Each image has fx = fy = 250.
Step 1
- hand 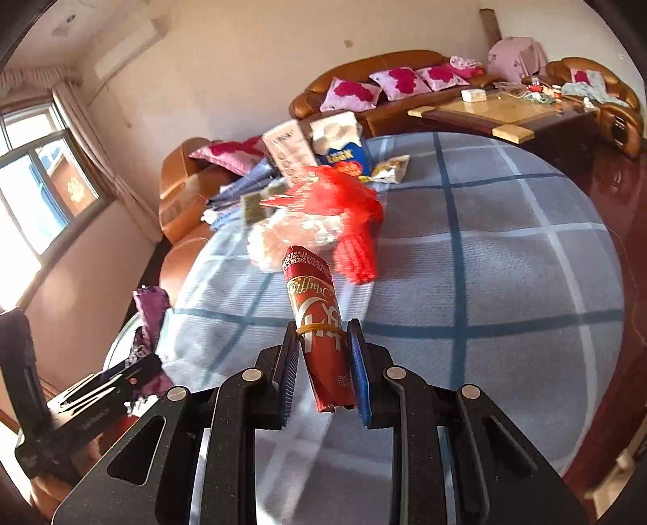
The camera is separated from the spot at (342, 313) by 21.7 centimetres.
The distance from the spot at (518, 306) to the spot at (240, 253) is 34.5 centimetres.
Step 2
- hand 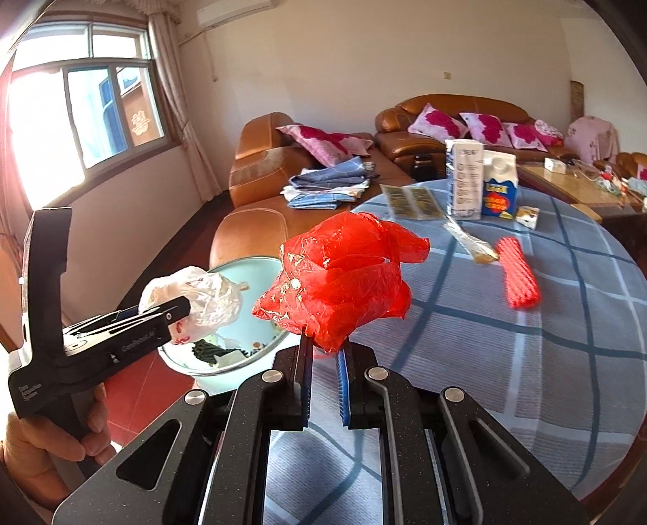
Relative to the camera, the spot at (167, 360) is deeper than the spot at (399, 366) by 5.3 centimetres.
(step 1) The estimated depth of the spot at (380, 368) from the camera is 8.1 centimetres.
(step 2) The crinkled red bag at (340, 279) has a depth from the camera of 9.9 centimetres.
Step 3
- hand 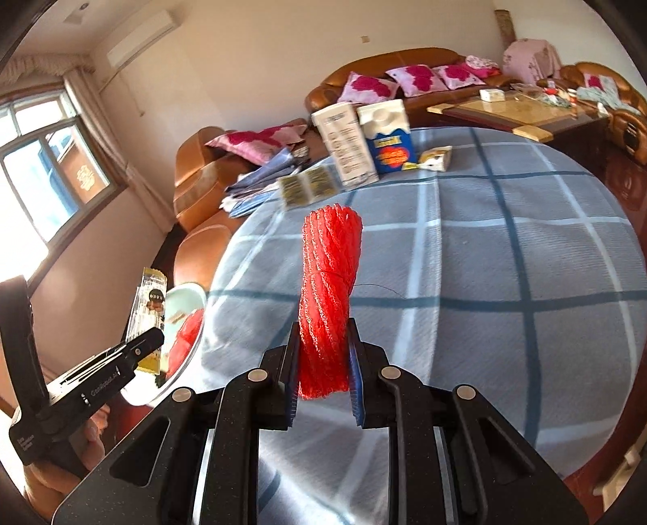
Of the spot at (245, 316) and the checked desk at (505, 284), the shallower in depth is the checked desk at (505, 284).
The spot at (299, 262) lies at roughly 29.4 centimetres from the camera.
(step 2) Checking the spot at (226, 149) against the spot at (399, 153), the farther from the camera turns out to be the spot at (226, 149).
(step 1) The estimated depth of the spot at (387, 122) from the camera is 166.1 centimetres.
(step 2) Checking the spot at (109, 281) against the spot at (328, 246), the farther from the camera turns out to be the spot at (109, 281).
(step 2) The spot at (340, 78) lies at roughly 209.5 centimetres from the camera.
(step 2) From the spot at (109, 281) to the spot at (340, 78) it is 272.2 centimetres.
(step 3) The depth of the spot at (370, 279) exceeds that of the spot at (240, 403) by 17.5 centimetres.
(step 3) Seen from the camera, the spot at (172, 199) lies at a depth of 246.5 centimetres.
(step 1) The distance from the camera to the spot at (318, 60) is 203.6 centimetres.
